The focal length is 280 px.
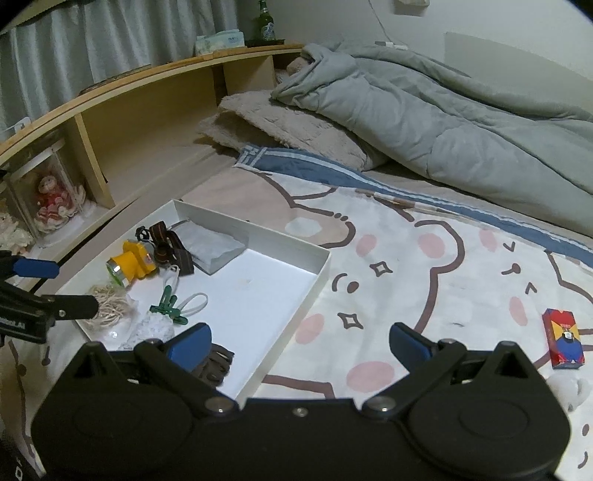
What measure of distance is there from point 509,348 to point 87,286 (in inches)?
19.29

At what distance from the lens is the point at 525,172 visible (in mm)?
449

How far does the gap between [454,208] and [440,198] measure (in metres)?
0.06

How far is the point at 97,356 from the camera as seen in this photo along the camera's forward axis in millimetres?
65

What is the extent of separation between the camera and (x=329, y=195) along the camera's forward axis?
521 mm

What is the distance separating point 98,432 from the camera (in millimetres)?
36

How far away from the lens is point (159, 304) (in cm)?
32.6

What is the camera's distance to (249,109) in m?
0.61

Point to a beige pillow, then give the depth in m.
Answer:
[296, 125], 0.592 m

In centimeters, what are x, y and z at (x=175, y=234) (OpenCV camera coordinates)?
(-20.0, -3.7, 40.1)

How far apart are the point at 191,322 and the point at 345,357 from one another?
196 mm

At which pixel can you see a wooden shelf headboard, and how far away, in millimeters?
(148, 110), 728 millimeters

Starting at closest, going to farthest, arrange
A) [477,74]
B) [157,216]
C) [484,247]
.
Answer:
[484,247] → [157,216] → [477,74]

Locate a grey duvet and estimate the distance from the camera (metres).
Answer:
(426, 99), 0.590 metres

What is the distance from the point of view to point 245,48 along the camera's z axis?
0.70 metres

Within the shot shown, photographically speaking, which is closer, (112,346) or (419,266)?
(112,346)

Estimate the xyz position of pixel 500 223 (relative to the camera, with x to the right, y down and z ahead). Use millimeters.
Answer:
(351, -61, 400)

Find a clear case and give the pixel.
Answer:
[48, 199]

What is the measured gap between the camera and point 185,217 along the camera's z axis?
475 mm

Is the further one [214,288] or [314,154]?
[314,154]

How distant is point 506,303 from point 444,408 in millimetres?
360
